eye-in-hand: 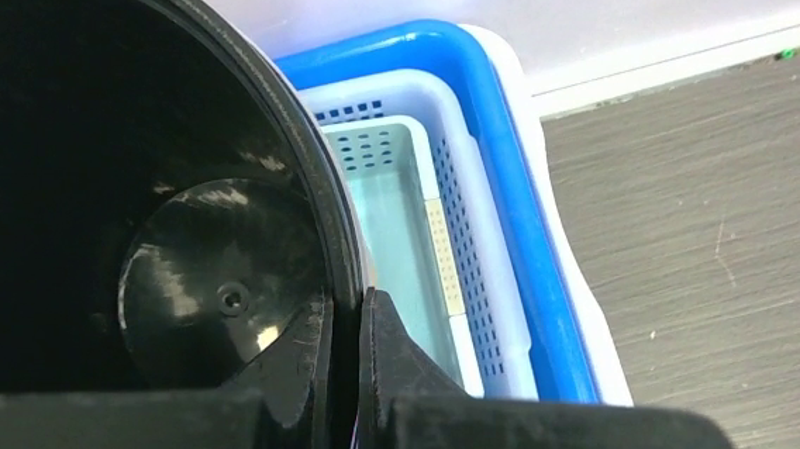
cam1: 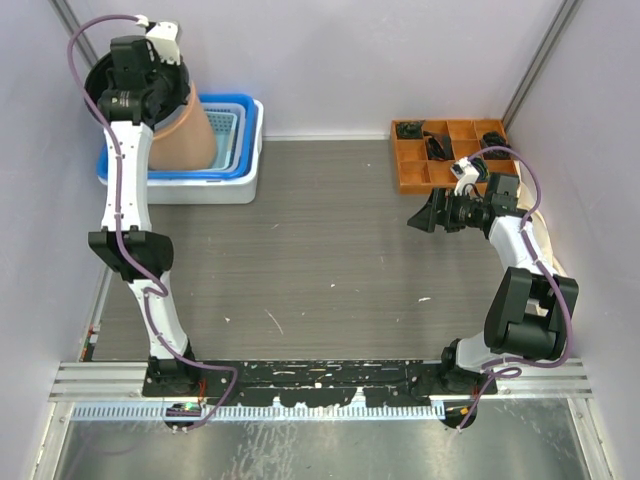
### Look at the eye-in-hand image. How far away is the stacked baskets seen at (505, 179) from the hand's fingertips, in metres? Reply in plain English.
The fingertips are 0.223m from the stacked baskets seen at (505, 179).

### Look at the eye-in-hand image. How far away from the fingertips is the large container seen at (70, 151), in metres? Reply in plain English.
I'd put it at 0.133m.

